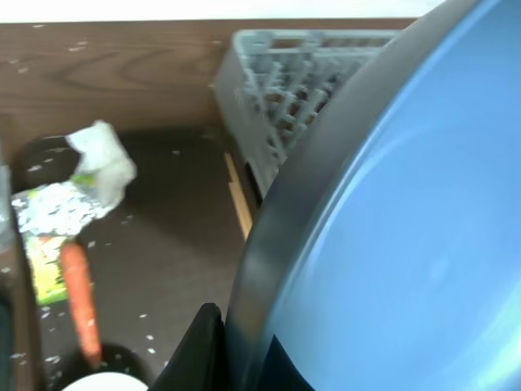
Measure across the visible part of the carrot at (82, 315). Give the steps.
Actual size ≈ 13.2 cm
Edges: (71, 244), (91, 366)
Size in the image = sqrt((91 - 71)^2 + (366 - 244)^2) = 124 px
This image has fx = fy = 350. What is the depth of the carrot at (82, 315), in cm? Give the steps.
Distance = focal length * actual size / size in the image = 350 * 13.2 / 124 = 37.3 cm
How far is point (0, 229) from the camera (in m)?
0.340
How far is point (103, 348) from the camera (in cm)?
38.7
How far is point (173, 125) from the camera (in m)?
0.528
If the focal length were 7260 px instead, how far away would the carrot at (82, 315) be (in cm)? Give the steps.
Distance = focal length * actual size / size in the image = 7260 * 13.2 / 124 = 772.8 cm
